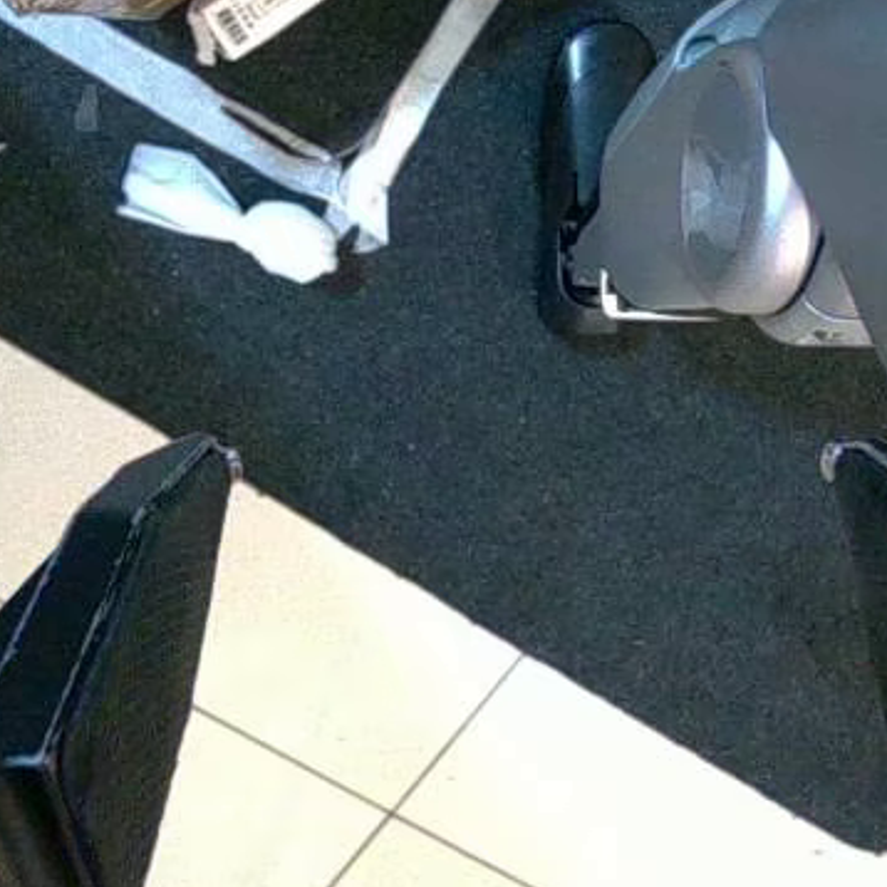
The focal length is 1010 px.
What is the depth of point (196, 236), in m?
0.632
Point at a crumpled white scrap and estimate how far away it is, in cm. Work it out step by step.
Location: (239, 219)
Edges: (126, 174), (334, 253)
Size in the image = √((334 - 126)² + (253 - 174)²) = 222 px
True size ≈ 13.9 cm
Depth = focal length × true size / size in the image = 1010 × 13.9 / 222 = 63.2 cm
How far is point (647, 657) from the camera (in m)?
0.733
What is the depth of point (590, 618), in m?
0.722
